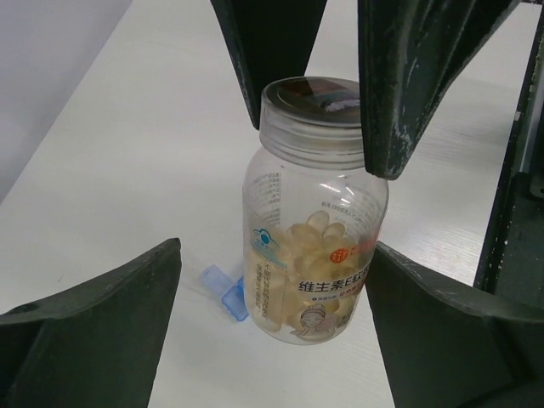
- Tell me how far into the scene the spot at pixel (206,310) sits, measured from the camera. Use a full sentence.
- From the lens, the spot at pixel (206,310) is about 43.7 centimetres away.
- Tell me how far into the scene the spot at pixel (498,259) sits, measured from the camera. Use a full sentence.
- From the lens, the spot at pixel (498,259) is about 40.2 centimetres away.
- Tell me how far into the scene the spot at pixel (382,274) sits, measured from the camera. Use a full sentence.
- From the lens, the spot at pixel (382,274) is about 12.2 centimetres away.
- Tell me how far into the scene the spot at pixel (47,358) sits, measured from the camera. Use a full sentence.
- From the lens, the spot at pixel (47,358) is about 6.3 centimetres away.
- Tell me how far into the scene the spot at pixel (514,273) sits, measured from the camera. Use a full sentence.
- From the lens, the spot at pixel (514,273) is about 39.3 centimetres away.
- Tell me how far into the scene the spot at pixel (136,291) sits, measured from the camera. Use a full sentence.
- From the lens, the spot at pixel (136,291) is about 10.3 centimetres away.
